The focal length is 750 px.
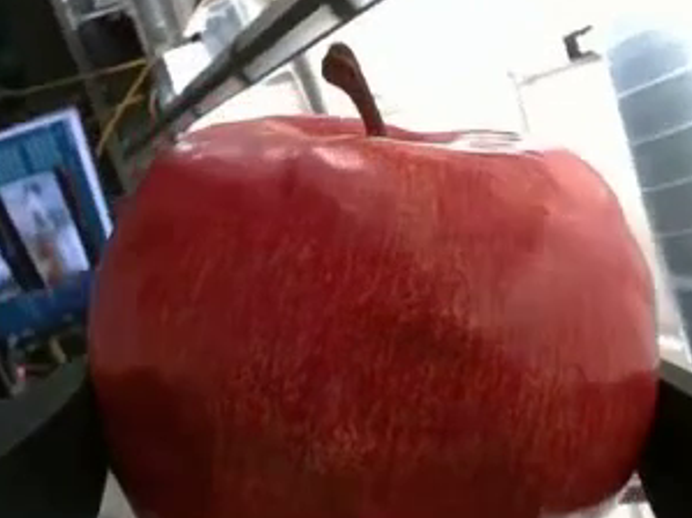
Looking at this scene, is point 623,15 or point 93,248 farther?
point 623,15

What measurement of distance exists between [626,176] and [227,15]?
9.067ft

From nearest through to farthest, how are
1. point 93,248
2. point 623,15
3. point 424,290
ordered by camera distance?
point 424,290 → point 93,248 → point 623,15

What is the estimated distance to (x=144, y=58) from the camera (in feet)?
17.870

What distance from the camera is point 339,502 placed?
0.083m

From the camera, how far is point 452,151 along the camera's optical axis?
0.091 meters

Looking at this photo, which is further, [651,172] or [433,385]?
[651,172]

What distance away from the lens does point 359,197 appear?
83mm

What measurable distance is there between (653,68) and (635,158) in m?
0.227

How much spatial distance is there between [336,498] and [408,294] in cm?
2.4

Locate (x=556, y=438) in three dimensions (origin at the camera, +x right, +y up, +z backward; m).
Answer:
(0.023, -0.020, -0.085)

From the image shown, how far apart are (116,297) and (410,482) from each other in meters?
0.041

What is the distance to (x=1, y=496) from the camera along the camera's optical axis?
7.2cm

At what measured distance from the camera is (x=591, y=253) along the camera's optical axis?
0.290 ft

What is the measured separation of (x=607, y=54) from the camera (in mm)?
1845

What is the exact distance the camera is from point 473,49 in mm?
3034

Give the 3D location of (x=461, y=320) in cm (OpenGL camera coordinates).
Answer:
(1.2, -0.7, -8.1)
